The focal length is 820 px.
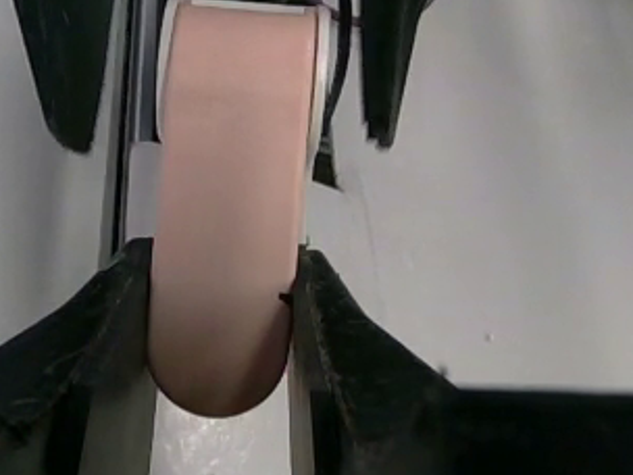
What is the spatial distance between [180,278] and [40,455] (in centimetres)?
5.9

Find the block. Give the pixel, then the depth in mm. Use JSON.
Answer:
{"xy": [238, 146], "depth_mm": 125}

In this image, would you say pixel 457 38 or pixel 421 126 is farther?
pixel 457 38

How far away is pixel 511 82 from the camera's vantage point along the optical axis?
0.605 m

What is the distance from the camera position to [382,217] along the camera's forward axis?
49.0 centimetres

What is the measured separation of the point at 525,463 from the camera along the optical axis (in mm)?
34

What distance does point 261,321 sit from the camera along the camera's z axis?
12.6cm

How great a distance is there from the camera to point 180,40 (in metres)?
0.125

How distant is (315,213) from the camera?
46.3 cm

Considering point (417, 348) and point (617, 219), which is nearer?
point (417, 348)

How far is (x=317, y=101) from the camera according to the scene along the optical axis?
0.419 feet

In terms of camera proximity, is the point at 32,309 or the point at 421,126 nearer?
the point at 32,309

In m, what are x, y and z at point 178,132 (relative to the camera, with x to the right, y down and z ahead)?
(-0.022, -0.016, 0.125)

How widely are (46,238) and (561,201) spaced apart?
0.352m

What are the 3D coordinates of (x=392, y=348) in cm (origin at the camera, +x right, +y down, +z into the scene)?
(0.9, 1.3, 9.8)

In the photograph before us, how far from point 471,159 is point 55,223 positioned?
0.283 meters

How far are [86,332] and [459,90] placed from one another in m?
0.504

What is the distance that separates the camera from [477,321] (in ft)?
1.608
